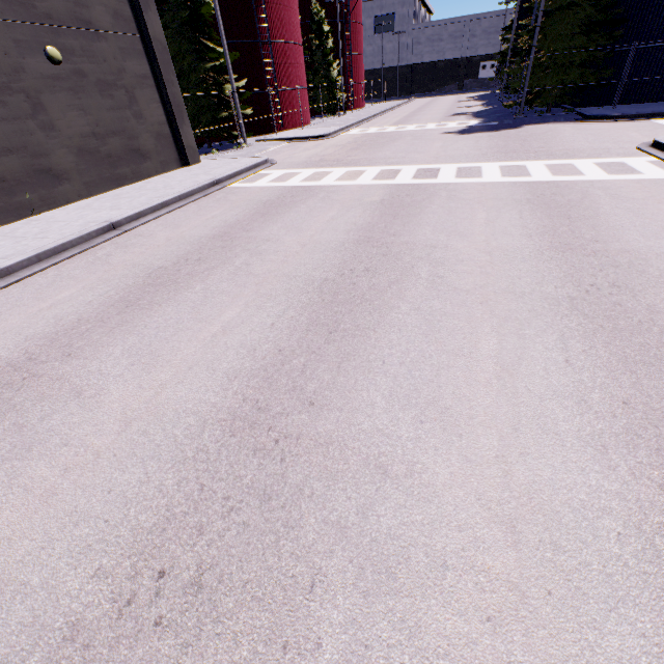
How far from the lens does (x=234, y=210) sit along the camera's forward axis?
33.6ft

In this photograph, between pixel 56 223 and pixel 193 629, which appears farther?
pixel 56 223

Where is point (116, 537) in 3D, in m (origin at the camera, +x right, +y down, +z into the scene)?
(-1.72, 1.64, 2.65)

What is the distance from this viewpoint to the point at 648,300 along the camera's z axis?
4547mm

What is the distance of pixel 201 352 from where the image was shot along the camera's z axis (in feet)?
14.9

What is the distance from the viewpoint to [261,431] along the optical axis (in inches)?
132

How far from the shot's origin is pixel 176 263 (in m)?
7.20

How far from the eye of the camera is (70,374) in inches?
173

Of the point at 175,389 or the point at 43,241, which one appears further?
the point at 43,241

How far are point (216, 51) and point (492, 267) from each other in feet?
83.1

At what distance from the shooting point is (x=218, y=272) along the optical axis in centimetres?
660

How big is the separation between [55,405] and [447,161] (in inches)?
566

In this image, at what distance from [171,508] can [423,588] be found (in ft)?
6.76

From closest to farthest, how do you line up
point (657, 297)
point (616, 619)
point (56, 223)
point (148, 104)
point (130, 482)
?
1. point (616, 619)
2. point (130, 482)
3. point (657, 297)
4. point (56, 223)
5. point (148, 104)

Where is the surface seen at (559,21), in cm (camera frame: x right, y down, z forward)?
(1330, -1815, 1939)

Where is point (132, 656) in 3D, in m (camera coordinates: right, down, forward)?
(-1.24, 2.01, 2.06)

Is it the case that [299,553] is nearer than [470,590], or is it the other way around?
[470,590]

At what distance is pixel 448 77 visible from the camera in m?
67.6

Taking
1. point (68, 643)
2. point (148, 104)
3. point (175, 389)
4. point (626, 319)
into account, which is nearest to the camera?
point (68, 643)

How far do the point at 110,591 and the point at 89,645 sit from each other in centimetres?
28

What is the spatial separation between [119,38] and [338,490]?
18149 mm

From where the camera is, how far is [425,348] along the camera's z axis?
4.17 m

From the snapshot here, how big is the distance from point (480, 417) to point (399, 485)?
3.61 feet
